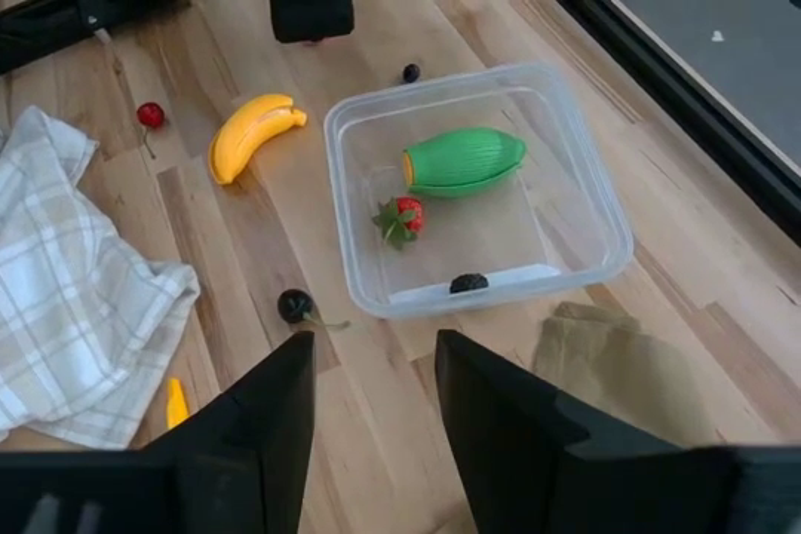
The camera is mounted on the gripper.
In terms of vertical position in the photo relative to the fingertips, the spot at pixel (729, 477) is further down.
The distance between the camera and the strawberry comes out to 0.345 meters.
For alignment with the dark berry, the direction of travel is right.
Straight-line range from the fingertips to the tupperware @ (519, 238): 0.283 meters.
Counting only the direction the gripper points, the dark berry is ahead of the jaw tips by 0.212 meters.
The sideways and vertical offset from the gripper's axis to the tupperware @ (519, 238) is 0.127 meters to the right and 0.050 meters down.
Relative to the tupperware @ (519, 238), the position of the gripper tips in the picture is lower.
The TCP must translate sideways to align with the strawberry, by 0.036 meters to the right.
